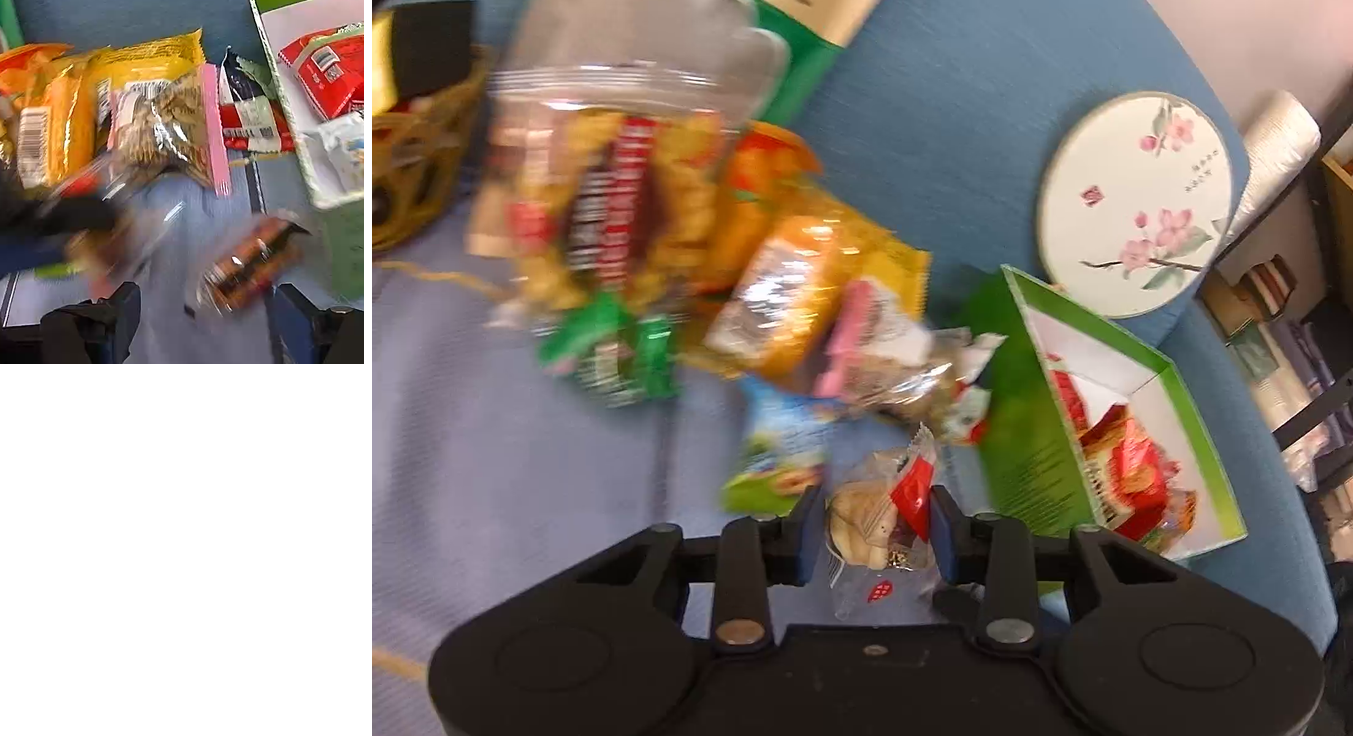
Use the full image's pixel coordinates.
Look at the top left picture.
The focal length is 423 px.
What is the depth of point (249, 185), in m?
0.234
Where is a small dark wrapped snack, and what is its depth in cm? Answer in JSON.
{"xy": [245, 267], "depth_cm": 18.3}
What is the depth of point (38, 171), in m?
0.251
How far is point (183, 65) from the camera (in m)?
0.289
